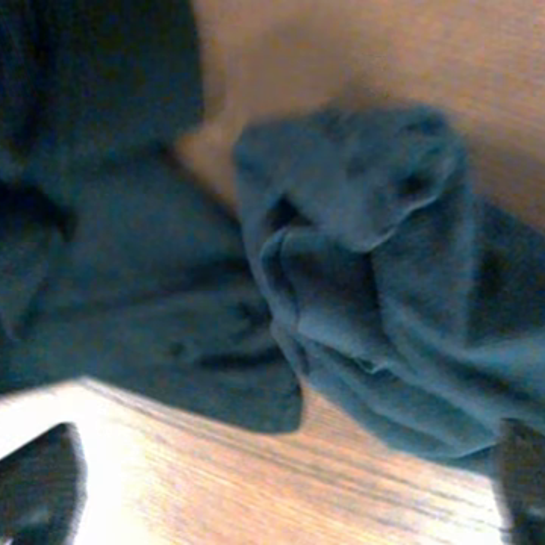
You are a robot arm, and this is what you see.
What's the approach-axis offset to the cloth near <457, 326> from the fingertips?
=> ~6.9 cm
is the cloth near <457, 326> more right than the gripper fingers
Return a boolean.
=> True
